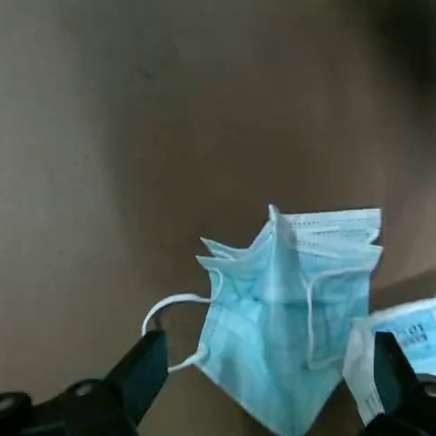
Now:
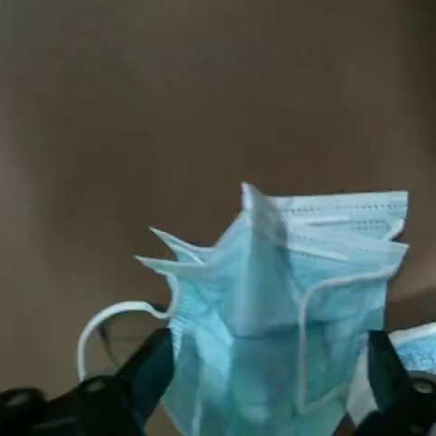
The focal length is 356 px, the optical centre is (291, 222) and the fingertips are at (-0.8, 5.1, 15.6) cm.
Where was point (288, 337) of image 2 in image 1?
[298, 315]
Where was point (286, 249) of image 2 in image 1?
[296, 250]
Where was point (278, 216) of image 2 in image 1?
[289, 227]
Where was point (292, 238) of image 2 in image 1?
[300, 243]
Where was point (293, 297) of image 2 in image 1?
[302, 285]
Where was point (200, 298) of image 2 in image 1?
[234, 287]
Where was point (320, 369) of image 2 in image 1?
[322, 340]
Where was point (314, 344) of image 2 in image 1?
[317, 320]
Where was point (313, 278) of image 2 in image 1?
[315, 271]
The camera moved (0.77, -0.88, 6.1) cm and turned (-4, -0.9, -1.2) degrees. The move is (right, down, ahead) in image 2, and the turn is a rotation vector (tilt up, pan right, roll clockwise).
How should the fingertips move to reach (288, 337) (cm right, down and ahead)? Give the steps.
Match in image 1: (298, 315)
Lens distortion: small
With the camera's turn undone = (298, 315) rotated by (4, 0.9, 1.2) degrees = (302, 289)
Parallax in y = 289 - 337 = -48 px
Pixels from centre = 289 - 222 = 67 px
Depth = (focal length · move down - pixels from centre · move ahead) / parallax = (356 · (-0.88) - 67 · 6.1) / (-48) = (-313.28 - 408.7) / (-48) = -721.98 / (-48) = 15.0 cm
Right of the camera = (x - centre x) · depth / focal length = (288 - 291) · 15.0 / 356 = -0.1 cm
Down from the camera = (y - centre y) · depth / focal length = (337 - 222) · 15.0 / 356 = 4.8 cm
From the fingertips = (right, down, depth) - fingertips = (-0.1, 4.8, 15.0) - (-0.8, 5.1, 15.6) = (0.7, -0.3, -0.6) cm
If I closed now, would that point be between the fingertips? yes
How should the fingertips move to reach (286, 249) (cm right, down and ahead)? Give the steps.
Match in image 1: (296, 250)
Lens distortion: small
With the camera's turn undone = (296, 250) rotated by (4, 0.9, 1.2) degrees = (301, 225)
Parallax in y = 225 - 249 = -24 px
Pixels from centre = 225 - 222 = 3 px
Depth = (focal length · move down - pixels from centre · move ahead) / parallax = (356 · (-0.88) - 3 · 6.1) / (-24) = (-313.28 - 18.3) / (-24) = -331.58 / (-24) = 13.8 cm
Right of the camera = (x - centre x) · depth / focal length = (286 - 291) · 13.8 / 356 = -0.2 cm
Down from the camera = (y - centre y) · depth / focal length = (249 - 222) · 13.8 / 356 = 1.0 cm
From the fingertips = (right, down, depth) - fingertips = (-0.2, 1.0, 13.8) - (-0.8, 5.1, 15.6) = (0.6, -4.1, -1.8) cm
If I closed now, would that point be between the fingertips? no
